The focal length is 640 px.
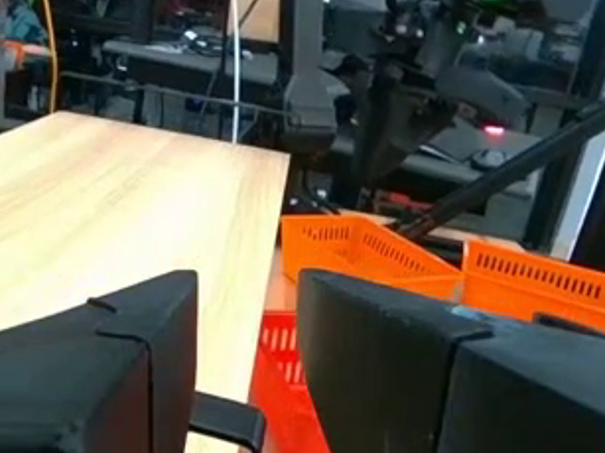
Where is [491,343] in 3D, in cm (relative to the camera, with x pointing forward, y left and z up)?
(6.6, -1.8, -1.1)

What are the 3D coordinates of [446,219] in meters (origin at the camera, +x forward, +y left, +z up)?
(0.697, -0.145, 0.008)

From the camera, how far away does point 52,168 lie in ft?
1.186

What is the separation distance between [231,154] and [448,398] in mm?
428

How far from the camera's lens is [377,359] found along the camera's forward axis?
0.080m

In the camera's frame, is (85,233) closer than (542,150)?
Yes

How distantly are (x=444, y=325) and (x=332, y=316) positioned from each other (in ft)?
0.080

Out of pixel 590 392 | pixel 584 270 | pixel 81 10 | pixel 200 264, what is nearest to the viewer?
pixel 590 392

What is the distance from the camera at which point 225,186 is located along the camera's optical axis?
401 mm

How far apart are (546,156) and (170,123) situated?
0.726 m

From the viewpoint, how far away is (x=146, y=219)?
1.038 ft

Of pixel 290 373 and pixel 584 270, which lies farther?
pixel 584 270

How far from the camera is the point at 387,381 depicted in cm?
7.8

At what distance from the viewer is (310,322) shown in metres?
0.102

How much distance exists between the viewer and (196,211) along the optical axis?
0.344 meters

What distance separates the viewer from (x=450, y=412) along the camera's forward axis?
6.7cm

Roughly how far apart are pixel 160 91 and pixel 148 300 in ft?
3.804

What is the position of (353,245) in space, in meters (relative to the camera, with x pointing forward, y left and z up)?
(0.665, -0.049, -0.018)

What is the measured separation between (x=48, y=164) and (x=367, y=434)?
1.095 feet

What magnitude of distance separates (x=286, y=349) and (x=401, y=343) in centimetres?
38.4

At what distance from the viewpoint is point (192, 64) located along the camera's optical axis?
3.707ft

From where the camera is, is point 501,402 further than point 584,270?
No

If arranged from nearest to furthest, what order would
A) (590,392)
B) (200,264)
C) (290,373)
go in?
(590,392), (200,264), (290,373)
